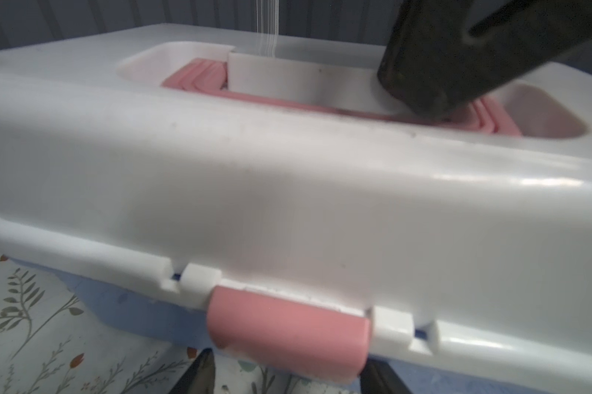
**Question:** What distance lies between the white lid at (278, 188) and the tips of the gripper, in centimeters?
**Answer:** I estimate 6.7 cm.

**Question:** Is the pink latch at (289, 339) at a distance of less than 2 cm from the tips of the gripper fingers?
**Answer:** No.

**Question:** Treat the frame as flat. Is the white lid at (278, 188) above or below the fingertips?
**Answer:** The white lid at (278, 188) appears above the fingertips in the frame.

